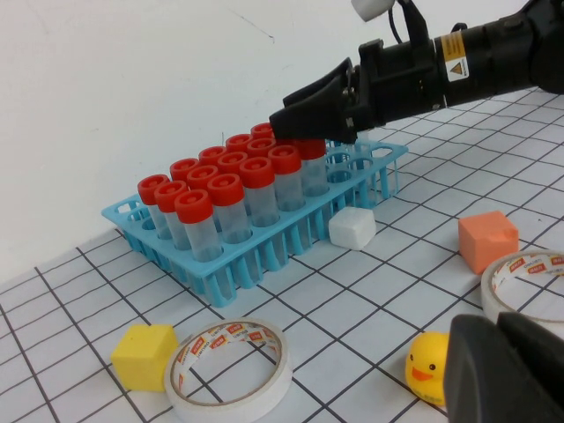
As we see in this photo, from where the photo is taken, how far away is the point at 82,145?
0.572 metres

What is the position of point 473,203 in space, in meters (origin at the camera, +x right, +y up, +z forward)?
(0.189, 0.013, 0.538)

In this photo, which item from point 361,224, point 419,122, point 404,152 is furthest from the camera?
point 419,122

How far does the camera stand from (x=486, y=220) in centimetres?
44.7

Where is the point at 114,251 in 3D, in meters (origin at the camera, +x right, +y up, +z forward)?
(-0.183, -0.039, 0.582)

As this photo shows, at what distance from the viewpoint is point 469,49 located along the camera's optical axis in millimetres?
382

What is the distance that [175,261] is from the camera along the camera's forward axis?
17.90 inches

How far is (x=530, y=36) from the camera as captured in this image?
36.9 centimetres

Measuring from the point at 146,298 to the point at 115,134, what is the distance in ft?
0.657

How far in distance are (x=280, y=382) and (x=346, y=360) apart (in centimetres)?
5.3

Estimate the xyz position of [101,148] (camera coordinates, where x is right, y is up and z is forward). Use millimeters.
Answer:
(-198, 73, 586)

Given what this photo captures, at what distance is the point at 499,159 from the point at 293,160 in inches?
11.05

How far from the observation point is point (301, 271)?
49.2cm

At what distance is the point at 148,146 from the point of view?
24.44 inches

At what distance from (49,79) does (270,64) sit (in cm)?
27.7

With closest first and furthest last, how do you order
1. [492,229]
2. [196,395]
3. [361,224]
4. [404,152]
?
1. [196,395]
2. [492,229]
3. [361,224]
4. [404,152]

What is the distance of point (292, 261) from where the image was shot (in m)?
0.509

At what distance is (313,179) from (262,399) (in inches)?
8.57

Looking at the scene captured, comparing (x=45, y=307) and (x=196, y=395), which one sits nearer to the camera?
(x=196, y=395)

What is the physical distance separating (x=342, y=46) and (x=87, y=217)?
42.6 centimetres

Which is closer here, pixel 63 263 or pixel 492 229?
pixel 492 229

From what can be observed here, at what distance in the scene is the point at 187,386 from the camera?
0.388m

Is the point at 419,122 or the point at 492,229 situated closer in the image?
the point at 492,229
